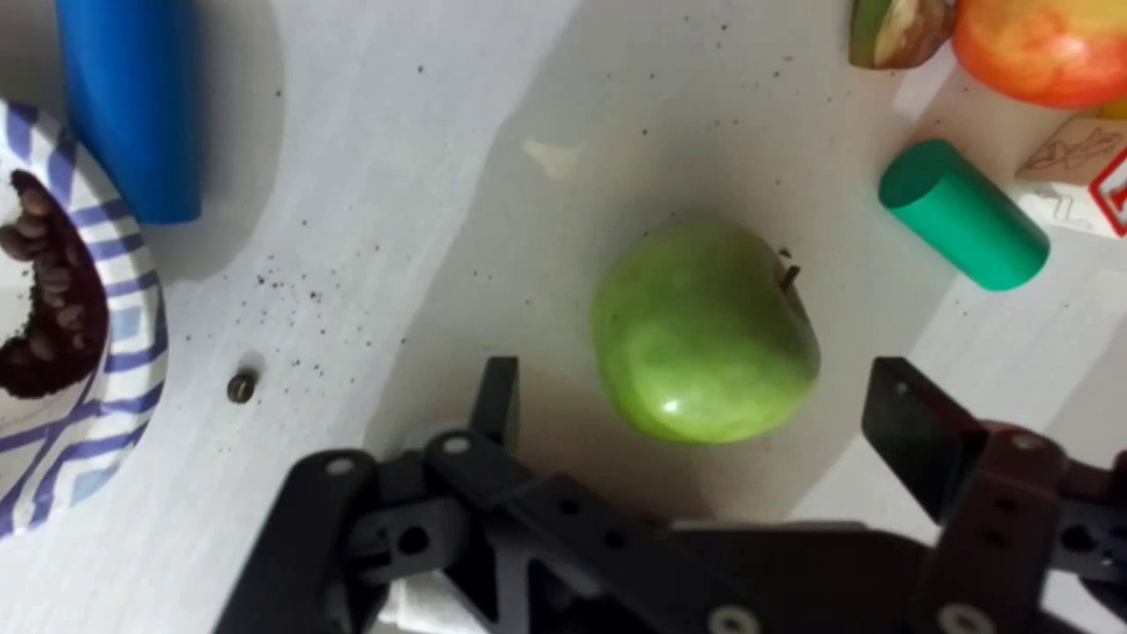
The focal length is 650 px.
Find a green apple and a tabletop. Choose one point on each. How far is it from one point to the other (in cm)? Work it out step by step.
Green apple: pixel (704, 329), depth ≈ 19.0 cm
Tabletop: pixel (396, 132), depth ≈ 20.1 cm
Difference in the image plane ≈ 11.2 cm
Depth difference = 20.1 − 19.0 = 1.1 cm
Straight-line distance = √(difference in the image plane² + depth difference²) = √(11.2² + 1.1²) = 11.3 cm
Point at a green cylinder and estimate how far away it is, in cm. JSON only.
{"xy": [964, 216], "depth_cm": 22.1}
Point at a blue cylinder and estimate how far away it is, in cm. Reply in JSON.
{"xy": [133, 115], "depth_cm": 16.4}
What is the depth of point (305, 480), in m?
0.105
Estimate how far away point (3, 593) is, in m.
0.229
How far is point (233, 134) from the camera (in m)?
0.193
